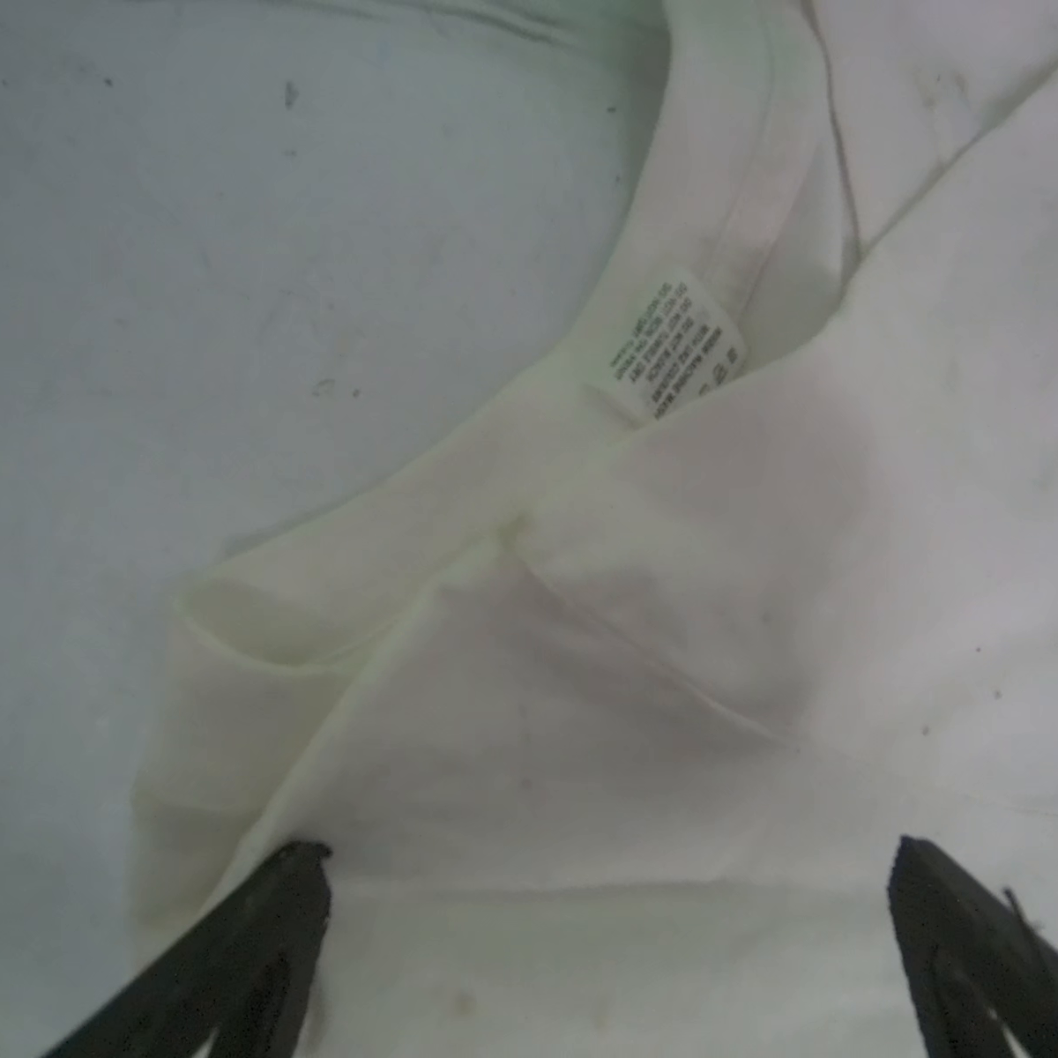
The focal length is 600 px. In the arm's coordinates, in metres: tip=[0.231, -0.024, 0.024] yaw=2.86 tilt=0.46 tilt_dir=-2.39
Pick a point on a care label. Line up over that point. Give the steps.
Care label: pixel (676, 354)
Where the gripper would land: (561, 821)
Gap right in the picture ≈ 0.021 m
Gap up in the picture ≈ 0.080 m
Picture right, in the arm's axes = (cos(yaw), sin(yaw)) = (cos(2.86), sin(2.86)) = (-0.961, 0.278)
Picture up, in the arm's axes = (-sin(yaw), cos(yaw)) = (-0.278, -0.961)
Move = gap right × picture right + gap up × picture up = 0.021 × (-0.961, 0.278) + 0.080 × (-0.278, -0.961) = (-0.042, -0.071) m
Target = tip + move = (0.231, -0.024) + (-0.042, -0.071) = (0.189, -0.095) m
Length of the move = √((-0.042)² + (-0.071)²) = 0.082 m
Already lined up (within 0.02 m)? 0.082 ≥ 0.02, so no
